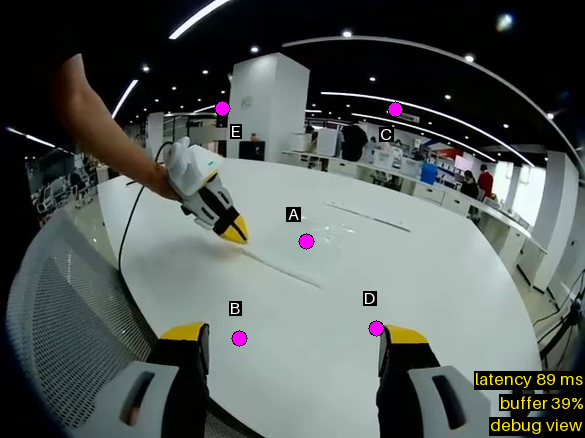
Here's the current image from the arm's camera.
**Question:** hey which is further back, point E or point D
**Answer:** Point E

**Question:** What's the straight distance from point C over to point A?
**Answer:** 250.0 in

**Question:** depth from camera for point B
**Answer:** 7.5 in

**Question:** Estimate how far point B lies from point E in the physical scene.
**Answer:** 188.0 in

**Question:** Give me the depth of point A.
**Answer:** 15.9 in

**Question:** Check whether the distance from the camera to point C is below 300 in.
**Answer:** Yes

